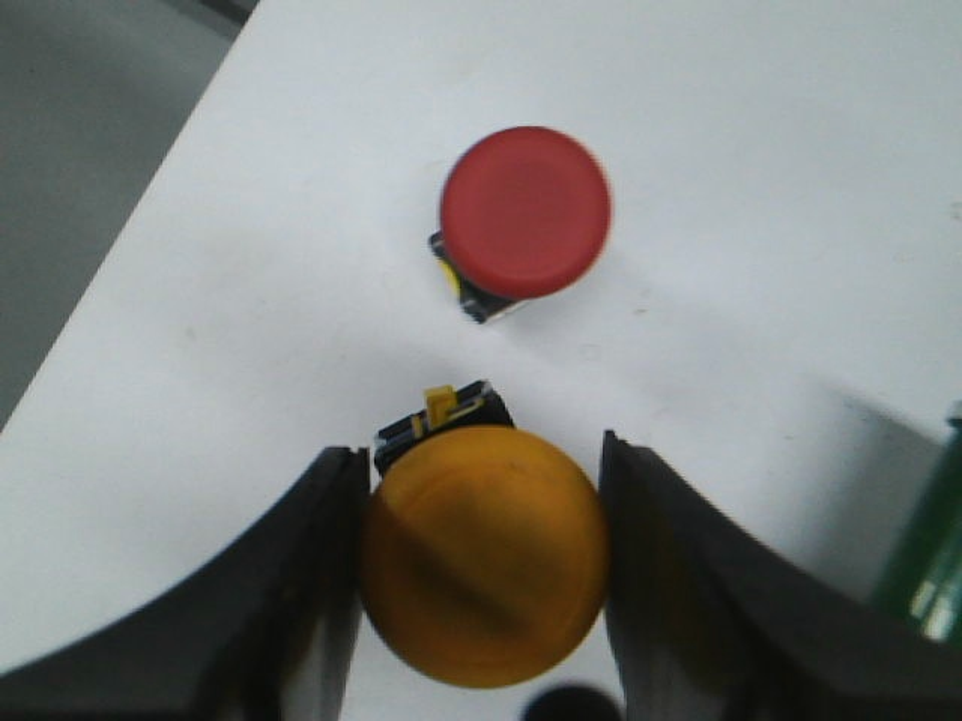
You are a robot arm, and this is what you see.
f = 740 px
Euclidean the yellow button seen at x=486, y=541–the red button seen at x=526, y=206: 3 inches
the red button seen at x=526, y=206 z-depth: 6 inches
